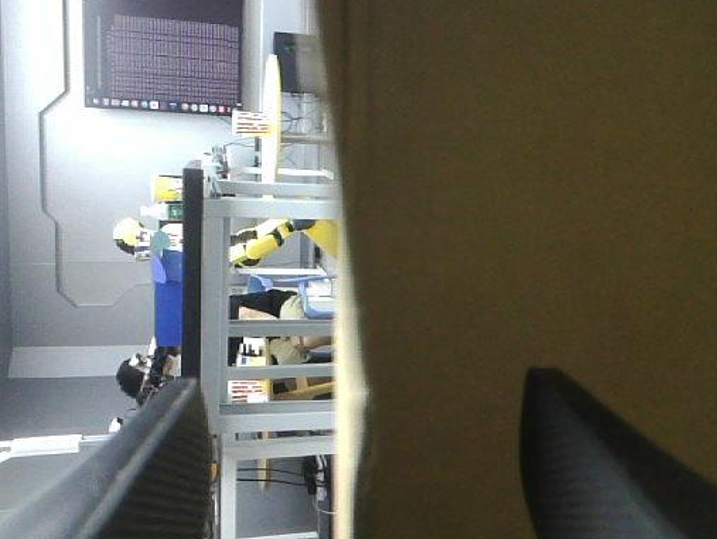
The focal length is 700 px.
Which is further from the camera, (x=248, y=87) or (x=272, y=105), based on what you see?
(x=248, y=87)

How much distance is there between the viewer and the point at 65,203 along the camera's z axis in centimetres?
468.7

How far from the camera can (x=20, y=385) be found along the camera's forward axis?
189.01 inches

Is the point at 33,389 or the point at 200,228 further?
the point at 33,389

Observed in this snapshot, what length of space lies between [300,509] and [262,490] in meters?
0.240

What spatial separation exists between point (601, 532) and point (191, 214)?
4.914 ft

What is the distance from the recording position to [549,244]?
15.1 centimetres

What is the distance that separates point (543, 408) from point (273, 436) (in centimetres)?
181.9

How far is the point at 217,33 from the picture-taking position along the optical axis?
181.66 inches

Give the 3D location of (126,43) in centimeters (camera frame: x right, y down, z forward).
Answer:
(-150.7, -147.4, 451.5)

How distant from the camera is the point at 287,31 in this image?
185.06 inches

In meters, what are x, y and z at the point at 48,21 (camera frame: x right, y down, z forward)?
(-1.945, -1.560, 4.373)

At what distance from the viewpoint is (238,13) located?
4603 mm

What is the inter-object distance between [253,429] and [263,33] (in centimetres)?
355.1

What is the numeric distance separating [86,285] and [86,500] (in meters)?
5.127

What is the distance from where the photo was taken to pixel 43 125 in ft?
14.814

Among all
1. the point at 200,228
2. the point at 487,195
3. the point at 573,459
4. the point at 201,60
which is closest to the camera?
the point at 573,459

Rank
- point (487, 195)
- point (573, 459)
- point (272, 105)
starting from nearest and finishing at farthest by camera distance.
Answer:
1. point (573, 459)
2. point (487, 195)
3. point (272, 105)

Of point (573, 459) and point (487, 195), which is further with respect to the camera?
point (487, 195)

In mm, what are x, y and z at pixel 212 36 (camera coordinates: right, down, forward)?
(-970, -1557, 4614)

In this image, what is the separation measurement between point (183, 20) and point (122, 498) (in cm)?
489.6

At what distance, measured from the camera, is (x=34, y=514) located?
0.079m

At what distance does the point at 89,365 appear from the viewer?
4949 mm
